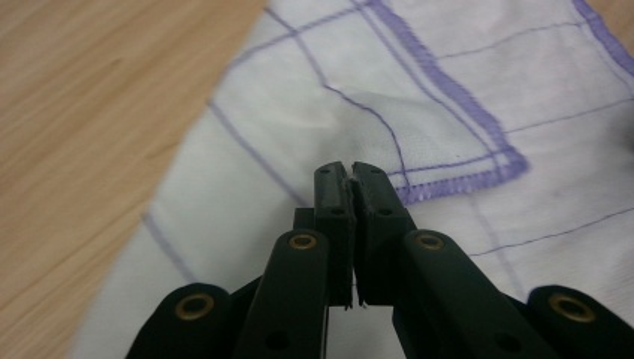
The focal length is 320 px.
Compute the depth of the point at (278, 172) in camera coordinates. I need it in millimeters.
133 mm

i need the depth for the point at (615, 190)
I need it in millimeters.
122 mm

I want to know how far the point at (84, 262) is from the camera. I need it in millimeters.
124 mm

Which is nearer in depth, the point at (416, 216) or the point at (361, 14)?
the point at (416, 216)

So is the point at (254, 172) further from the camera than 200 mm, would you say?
no

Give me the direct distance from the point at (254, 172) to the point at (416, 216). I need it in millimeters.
66 mm

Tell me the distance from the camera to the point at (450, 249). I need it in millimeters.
69 mm

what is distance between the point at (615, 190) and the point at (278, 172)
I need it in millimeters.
130 mm

